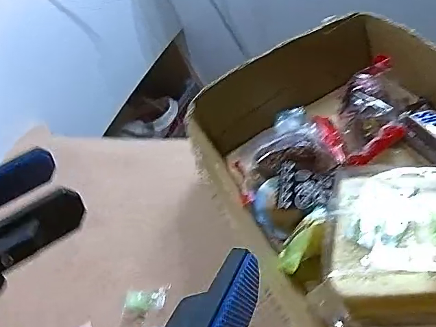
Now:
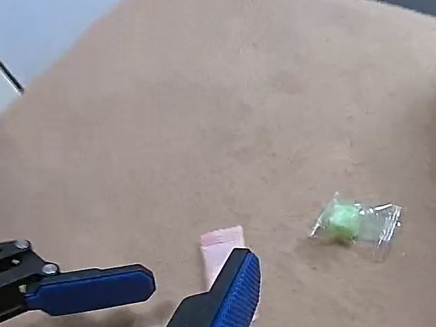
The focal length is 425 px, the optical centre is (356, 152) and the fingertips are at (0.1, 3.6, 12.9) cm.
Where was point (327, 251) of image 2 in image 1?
[135, 324]
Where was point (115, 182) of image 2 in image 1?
out of view
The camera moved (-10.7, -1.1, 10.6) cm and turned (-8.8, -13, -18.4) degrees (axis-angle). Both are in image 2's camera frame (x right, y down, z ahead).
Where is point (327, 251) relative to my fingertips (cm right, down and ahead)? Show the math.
Match in image 1: (135, 324)
Lens distortion: too large to triangulate
Depth by eye ≈ 18.6 cm
Right of the camera ≈ -1.3 cm
Down from the camera ≈ 4.5 cm
From the fingertips = (right, down, depth) − fingertips = (-1.3, 4.5, 18.6) − (0.1, 3.6, 12.9) = (-1.4, 0.9, 5.7) cm
Between the fingers? no
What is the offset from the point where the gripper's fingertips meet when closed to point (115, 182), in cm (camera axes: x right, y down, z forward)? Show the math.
Match in image 1: out of view, so can't triangulate
Depth by eye ≈ 23.0 cm
Right of the camera ≈ -14.8 cm
Down from the camera ≈ 1.9 cm
From the fingertips = (right, down, depth) − fingertips = (-14.8, 1.9, 23.0) − (0.1, 3.6, 12.9) = (-14.9, -1.7, 10.1) cm
Between the fingers? no
